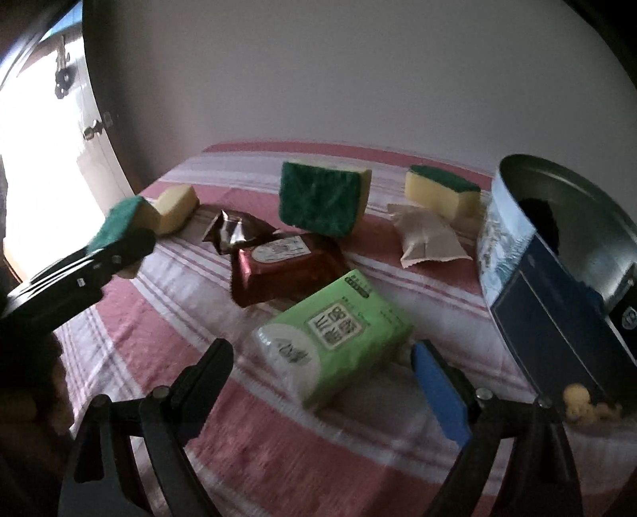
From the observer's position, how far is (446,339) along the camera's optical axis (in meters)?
0.128

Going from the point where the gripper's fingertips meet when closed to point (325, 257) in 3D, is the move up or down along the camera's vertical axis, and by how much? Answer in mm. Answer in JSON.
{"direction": "up", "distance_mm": 47}

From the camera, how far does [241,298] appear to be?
0.479 ft

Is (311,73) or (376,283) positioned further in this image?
(311,73)

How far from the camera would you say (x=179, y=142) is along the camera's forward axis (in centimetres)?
53.7

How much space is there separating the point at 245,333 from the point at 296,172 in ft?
0.397

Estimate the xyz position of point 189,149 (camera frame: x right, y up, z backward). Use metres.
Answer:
(-0.352, 0.339, -0.545)

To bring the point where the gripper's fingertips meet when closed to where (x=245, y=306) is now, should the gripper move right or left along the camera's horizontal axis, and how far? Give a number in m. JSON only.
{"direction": "left", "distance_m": 0.047}

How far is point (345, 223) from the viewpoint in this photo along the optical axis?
17.6 cm

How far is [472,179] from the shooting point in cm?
25.6

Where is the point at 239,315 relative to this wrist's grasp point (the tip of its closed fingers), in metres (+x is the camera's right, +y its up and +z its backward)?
(-0.054, 0.008, -0.030)

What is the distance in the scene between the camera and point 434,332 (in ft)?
0.437

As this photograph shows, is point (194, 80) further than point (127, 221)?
Yes

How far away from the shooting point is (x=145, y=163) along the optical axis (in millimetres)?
692

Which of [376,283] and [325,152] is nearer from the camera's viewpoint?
[376,283]

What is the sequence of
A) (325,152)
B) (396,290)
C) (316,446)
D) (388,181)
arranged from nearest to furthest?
(316,446) → (396,290) → (388,181) → (325,152)

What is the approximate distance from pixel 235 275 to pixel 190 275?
7.1 cm

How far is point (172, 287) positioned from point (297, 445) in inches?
6.31

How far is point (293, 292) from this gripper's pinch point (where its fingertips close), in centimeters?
4.0

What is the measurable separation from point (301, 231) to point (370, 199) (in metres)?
0.080

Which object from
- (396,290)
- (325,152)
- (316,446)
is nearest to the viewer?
(316,446)

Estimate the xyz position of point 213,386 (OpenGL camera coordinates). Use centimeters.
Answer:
(-4.2, -4.6, -8.6)

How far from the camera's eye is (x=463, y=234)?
17.6 centimetres

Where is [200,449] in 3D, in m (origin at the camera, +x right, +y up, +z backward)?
(-0.065, -0.097, -0.098)

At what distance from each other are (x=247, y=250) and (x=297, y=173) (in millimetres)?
70

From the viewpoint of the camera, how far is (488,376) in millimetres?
107

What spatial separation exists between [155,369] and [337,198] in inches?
6.97
